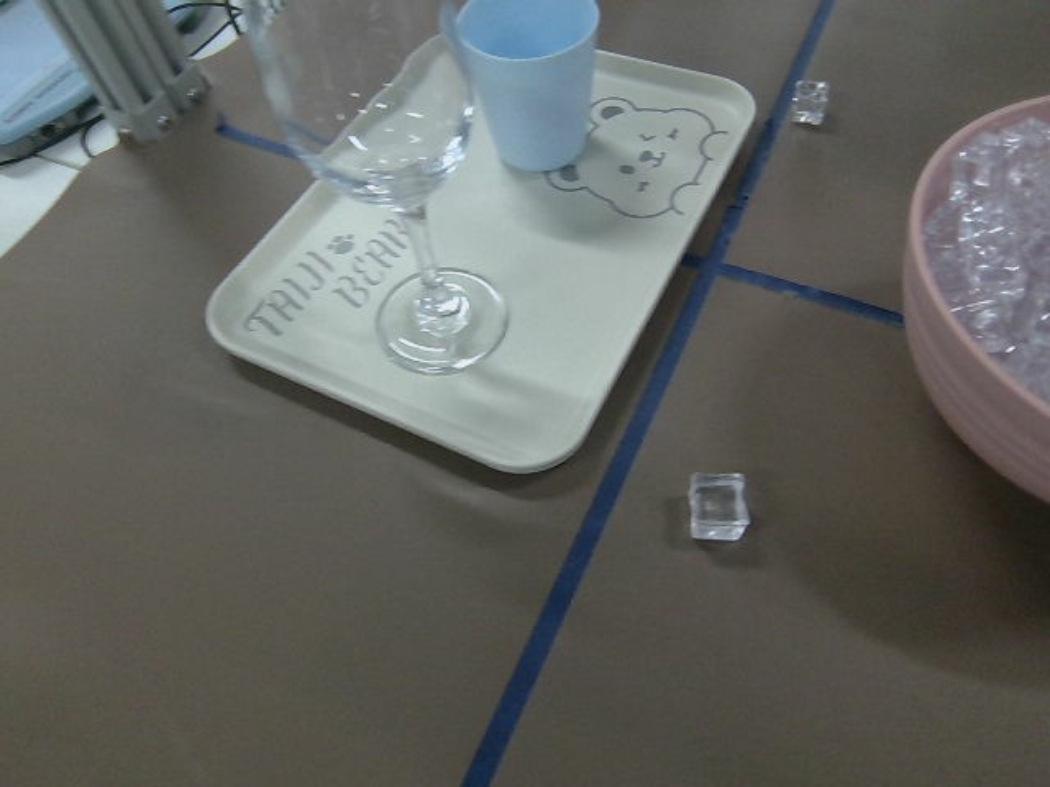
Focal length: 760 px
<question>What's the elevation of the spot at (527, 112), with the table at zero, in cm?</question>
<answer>4.8 centimetres.</answer>
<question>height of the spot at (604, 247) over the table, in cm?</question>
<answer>0.0 centimetres.</answer>
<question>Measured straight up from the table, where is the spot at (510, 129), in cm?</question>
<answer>3.4 centimetres.</answer>
